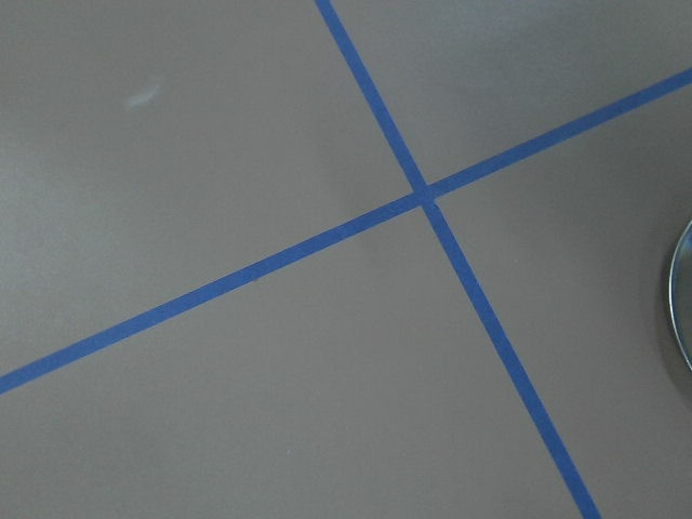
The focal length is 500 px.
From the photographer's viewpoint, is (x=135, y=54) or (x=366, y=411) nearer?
(x=366, y=411)

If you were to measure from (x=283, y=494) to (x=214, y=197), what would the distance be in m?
0.192

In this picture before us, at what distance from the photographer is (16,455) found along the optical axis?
30.6cm

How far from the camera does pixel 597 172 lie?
0.340 metres

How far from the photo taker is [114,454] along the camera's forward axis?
306mm

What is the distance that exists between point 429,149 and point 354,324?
5.09 inches

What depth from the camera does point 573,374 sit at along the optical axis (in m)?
0.314

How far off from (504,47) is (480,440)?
0.268 m

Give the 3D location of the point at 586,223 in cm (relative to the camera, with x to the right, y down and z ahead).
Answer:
(15.9, -2.5, 33.3)

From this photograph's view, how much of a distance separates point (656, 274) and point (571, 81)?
144mm

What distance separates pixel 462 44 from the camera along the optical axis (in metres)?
0.355

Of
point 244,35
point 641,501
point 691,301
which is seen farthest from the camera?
point 244,35

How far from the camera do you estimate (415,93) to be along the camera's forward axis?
348 millimetres

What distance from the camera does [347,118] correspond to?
0.344 meters

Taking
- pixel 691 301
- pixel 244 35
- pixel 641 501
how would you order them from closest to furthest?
pixel 641 501
pixel 691 301
pixel 244 35

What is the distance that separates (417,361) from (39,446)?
0.239 metres

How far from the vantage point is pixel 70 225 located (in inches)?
13.14

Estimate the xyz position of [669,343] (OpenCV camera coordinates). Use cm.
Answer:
(20.7, 5.2, 31.9)

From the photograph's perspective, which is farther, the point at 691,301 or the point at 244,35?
the point at 244,35

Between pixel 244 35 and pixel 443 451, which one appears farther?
pixel 244 35

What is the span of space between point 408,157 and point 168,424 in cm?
23.2

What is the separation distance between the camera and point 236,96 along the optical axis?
1.136 ft

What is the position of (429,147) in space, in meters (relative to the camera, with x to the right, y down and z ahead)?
(0.057, -0.078, 0.341)
